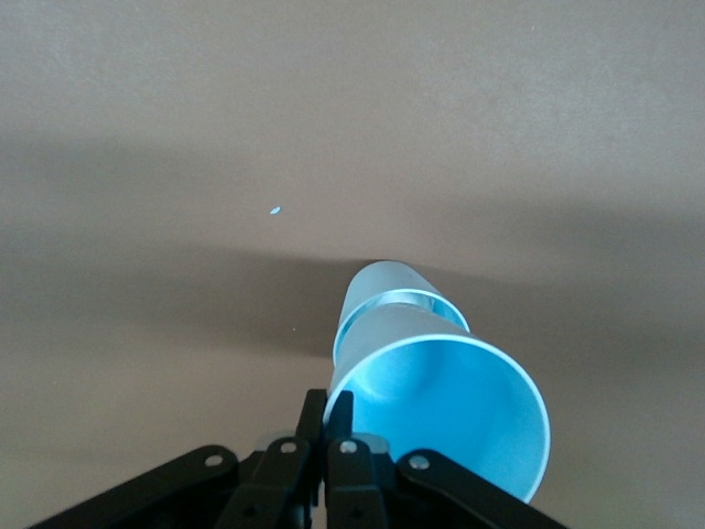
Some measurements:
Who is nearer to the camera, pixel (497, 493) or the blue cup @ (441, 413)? pixel (497, 493)
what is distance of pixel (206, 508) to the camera 10.8 centimetres
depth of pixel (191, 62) 25.5 centimetres
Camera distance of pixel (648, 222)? 30.2 centimetres
